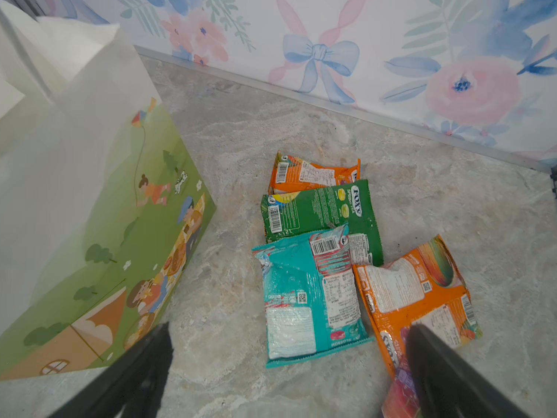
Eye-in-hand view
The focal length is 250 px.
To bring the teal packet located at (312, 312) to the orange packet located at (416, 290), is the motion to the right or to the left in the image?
Right.

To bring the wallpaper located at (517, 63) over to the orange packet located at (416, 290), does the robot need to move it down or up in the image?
Down.

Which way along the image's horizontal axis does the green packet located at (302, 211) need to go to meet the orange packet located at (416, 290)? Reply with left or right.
Right.

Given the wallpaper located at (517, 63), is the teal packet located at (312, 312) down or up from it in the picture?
Down.

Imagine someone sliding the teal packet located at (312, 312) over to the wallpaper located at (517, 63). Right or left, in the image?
Right.

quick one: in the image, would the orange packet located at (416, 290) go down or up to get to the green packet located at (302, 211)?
Up.

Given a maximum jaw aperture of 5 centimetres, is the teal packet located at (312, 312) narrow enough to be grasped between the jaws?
No.

